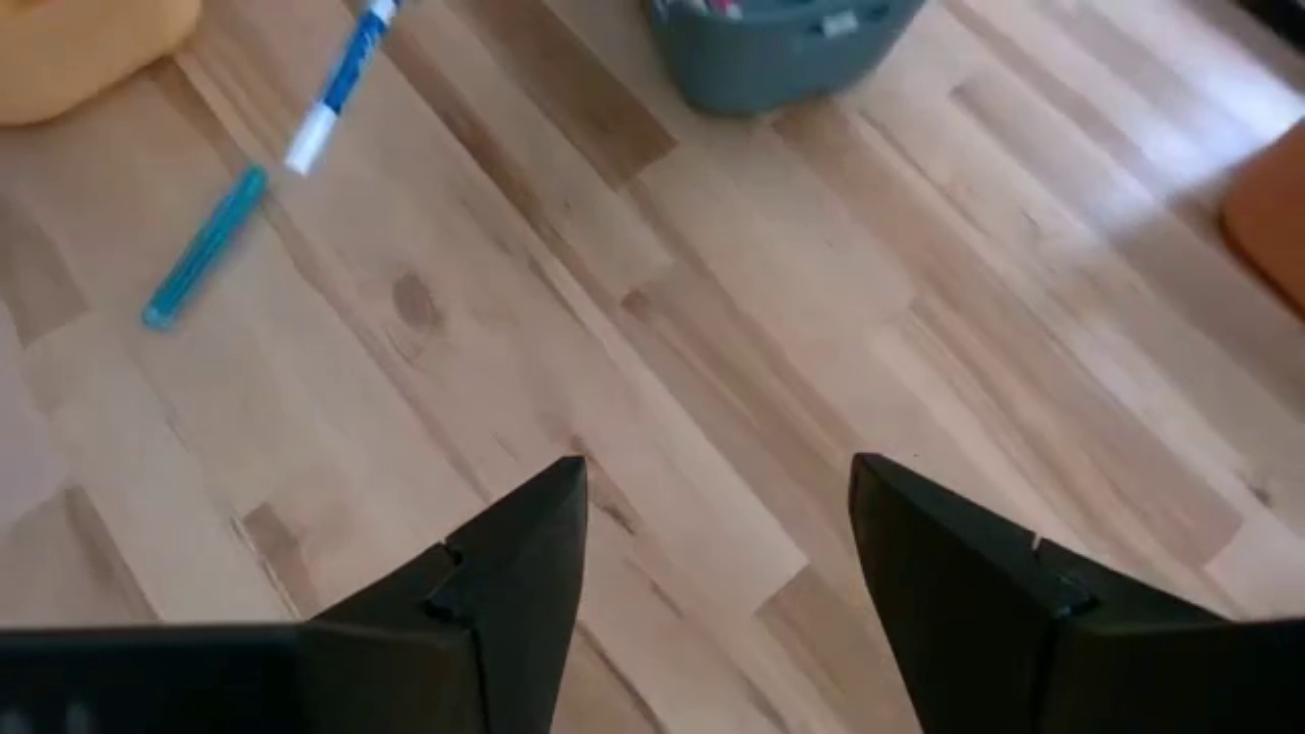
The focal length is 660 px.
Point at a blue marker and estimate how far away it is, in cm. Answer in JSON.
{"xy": [215, 235], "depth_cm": 30.7}
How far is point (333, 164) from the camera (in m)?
0.329
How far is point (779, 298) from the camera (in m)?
0.317
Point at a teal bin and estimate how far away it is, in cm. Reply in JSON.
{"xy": [777, 54], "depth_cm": 29.2}
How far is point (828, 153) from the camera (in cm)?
34.2
